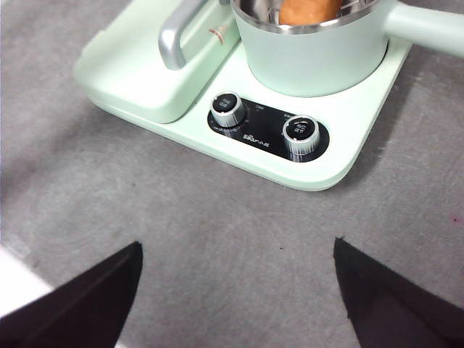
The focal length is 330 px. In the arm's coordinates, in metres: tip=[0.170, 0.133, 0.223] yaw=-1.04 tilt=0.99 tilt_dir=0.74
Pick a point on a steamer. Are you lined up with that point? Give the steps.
Steamer: pixel (319, 59)
Where the gripper would land if it went straight down: (303, 332)
Error right in the picture ≈ 0.048 m
Error up in the picture ≈ 0.207 m
Picture right, in the arm's axes = (cos(yaw), sin(yaw)) = (cos(-1.04), sin(-1.04)) = (0.506, -0.862)
Picture up, in the arm's axes = (-sin(yaw), cos(yaw)) = (0.862, 0.506)
Move = error right × picture right + error up × picture up = 0.048 × (0.506, -0.862) + 0.207 × (0.862, 0.506) = (0.203, 0.063) m
Goal = tip + move = (0.170, 0.133) + (0.203, 0.063) = (0.373, 0.196) m
Length of the move = √(0.203² + 0.063²) = 0.213 m
Lined up (within 0.02 m)? 0.213 ≥ 0.02, so no
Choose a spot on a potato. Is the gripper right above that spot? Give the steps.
Potato: pixel (309, 11)
Where the gripper would land if it went straight down: (303, 332)
Error right in the picture ≈ 0.045 m
Error up in the picture ≈ 0.239 m
Picture right, in the arm's axes = (cos(yaw), sin(yaw)) = (cos(-1.04), sin(-1.04)) = (0.506, -0.862)
Picture up, in the arm's axes = (-sin(yaw), cos(yaw)) = (0.862, 0.506)
Move = error right × picture right + error up × picture up = 0.045 × (0.506, -0.862) + 0.239 × (0.862, 0.506) = (0.229, 0.082) m
Goal = tip + move = (0.170, 0.133) + (0.229, 0.082) = (0.399, 0.215) m
Length of the move = √(0.229² + 0.082²) = 0.243 m
Lined up (within 0.02 m)? 0.243 ≥ 0.02, so no
